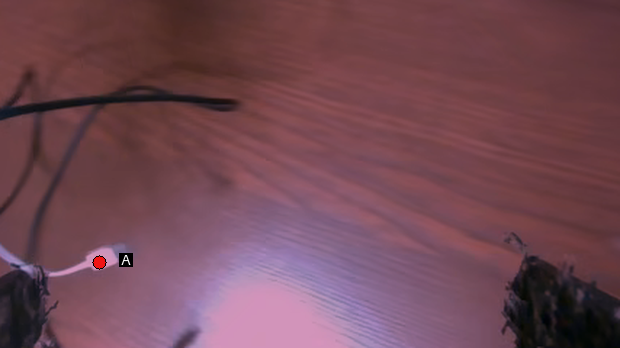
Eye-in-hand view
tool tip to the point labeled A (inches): 15
